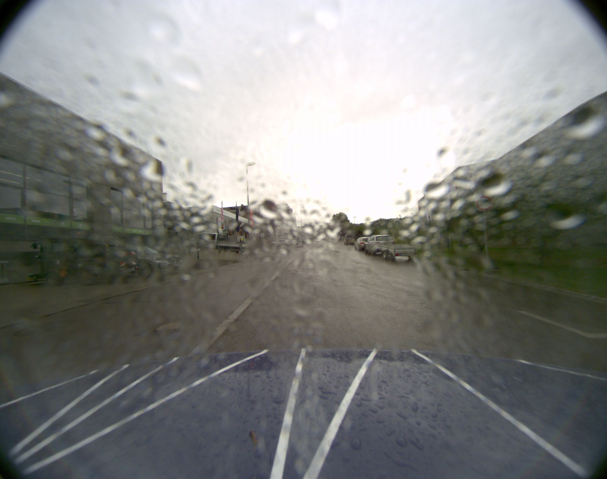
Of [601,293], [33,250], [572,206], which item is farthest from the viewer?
[33,250]

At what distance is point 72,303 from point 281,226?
4892 centimetres

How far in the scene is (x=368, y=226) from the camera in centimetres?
4334

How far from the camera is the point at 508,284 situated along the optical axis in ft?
23.0

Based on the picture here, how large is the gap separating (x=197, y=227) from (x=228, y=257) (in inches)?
529

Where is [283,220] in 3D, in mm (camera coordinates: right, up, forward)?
(-5778, 5866, 58847)

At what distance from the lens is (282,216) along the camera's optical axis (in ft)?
188

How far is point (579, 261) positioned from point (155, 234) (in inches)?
1017

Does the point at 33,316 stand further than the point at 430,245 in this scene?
No

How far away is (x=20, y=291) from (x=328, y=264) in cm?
1338

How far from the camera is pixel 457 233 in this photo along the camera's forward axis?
10.6 metres

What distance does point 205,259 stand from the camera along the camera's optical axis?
1770 cm

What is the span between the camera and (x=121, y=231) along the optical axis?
14405mm

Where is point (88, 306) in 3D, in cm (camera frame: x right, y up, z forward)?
(-615, -185, 606)

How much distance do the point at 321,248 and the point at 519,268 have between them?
83.4 ft

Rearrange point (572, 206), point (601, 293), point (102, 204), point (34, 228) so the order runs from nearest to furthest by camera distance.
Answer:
1. point (601, 293)
2. point (572, 206)
3. point (34, 228)
4. point (102, 204)

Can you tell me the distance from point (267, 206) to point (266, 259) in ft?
116

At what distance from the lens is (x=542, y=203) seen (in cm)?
789

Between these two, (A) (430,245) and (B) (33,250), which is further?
(A) (430,245)

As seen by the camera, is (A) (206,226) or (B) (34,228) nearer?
(B) (34,228)

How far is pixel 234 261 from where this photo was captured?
17354mm

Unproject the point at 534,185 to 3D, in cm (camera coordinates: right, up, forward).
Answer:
(813, 199, 752)

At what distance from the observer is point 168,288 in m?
7.86
